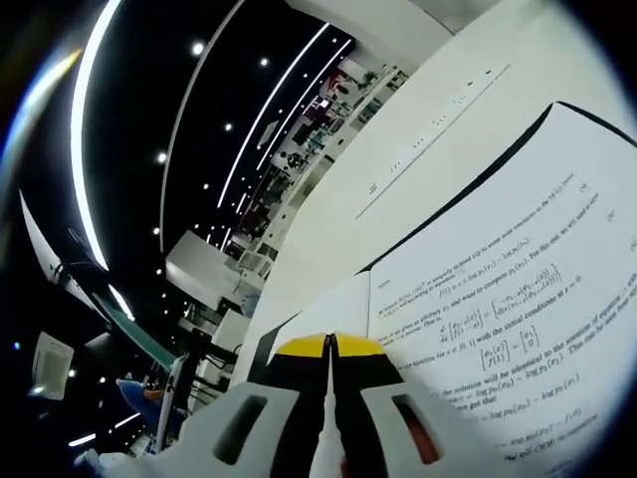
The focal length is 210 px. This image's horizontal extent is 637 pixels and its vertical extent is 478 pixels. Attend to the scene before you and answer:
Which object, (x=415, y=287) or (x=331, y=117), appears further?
(x=331, y=117)

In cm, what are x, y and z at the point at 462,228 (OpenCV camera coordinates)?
(6.7, -0.8, 8.9)

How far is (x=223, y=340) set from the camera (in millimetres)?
1658

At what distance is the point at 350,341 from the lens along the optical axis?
0.317 ft

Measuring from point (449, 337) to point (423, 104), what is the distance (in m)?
0.349

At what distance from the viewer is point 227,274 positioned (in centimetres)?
398.1

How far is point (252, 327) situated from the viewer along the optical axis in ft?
1.483

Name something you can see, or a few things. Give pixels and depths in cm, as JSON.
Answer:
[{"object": "printed page", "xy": [498, 319], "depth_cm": 5.1}]

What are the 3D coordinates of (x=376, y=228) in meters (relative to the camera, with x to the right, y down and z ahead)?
(0.047, -0.014, 0.193)

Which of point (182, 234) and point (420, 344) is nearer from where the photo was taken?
point (420, 344)

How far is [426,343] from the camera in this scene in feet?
0.241

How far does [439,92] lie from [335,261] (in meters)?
0.301

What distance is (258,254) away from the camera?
119.55 inches

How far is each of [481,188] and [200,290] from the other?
15.286 feet

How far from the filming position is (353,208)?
0.922ft

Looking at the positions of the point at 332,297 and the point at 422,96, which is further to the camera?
the point at 422,96

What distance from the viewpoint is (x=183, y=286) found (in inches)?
151.83

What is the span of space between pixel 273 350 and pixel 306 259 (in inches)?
6.31
